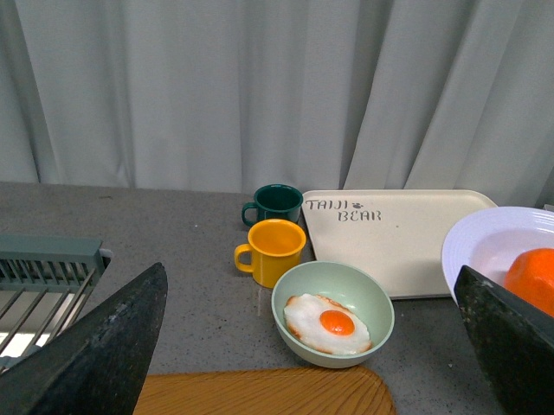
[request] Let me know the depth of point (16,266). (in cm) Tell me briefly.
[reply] Judging by eye, point (16,266) is 52.8 cm from the camera.
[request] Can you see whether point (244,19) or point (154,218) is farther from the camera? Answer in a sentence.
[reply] In this photo, of point (244,19) and point (154,218), the more distant one is point (154,218).
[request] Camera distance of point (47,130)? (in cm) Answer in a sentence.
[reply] Seen from the camera, point (47,130) lies at a depth of 62.7 cm.
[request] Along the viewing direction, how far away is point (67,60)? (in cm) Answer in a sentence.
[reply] Seen from the camera, point (67,60) lies at a depth of 54.1 cm.
